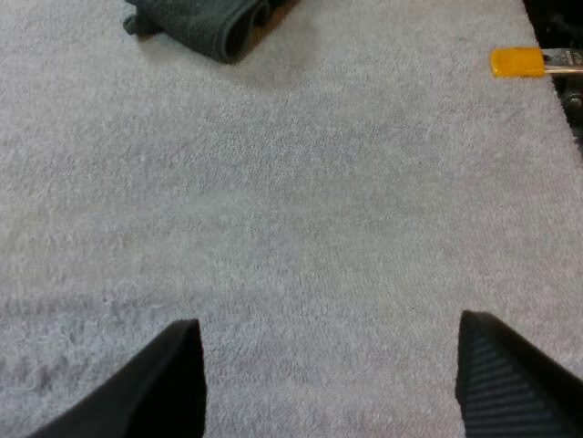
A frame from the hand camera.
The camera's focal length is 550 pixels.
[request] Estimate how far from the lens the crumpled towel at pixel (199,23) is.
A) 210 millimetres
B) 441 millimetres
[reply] B)
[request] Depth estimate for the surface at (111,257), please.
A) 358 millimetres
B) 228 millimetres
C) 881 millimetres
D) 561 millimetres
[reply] A)
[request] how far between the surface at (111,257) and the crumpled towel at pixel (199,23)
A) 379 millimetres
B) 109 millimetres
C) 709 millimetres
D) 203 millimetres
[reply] D)
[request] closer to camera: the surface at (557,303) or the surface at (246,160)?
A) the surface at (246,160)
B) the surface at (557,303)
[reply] B)
